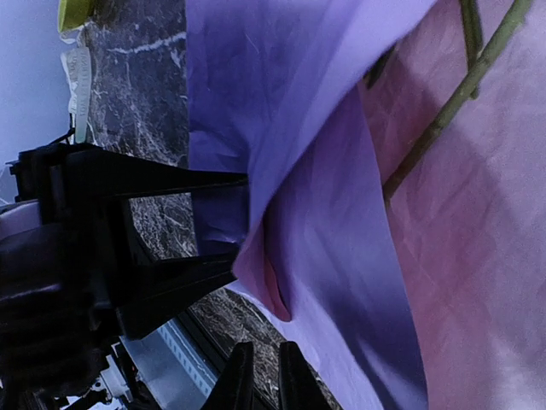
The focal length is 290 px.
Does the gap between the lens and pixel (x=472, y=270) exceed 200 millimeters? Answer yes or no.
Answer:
no
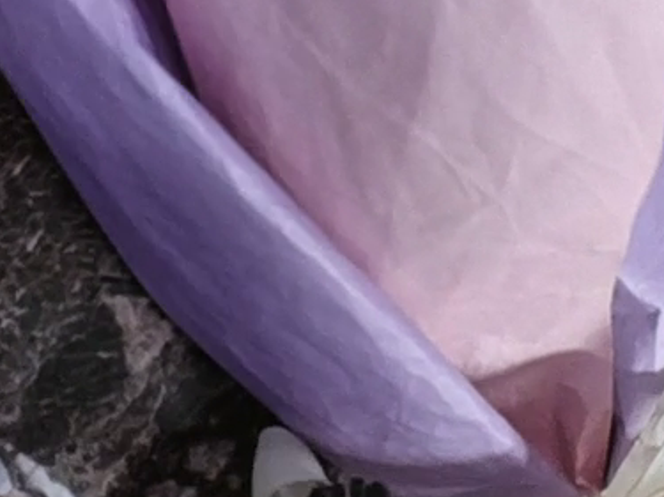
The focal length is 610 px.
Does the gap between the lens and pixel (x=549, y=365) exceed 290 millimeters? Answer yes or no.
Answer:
no
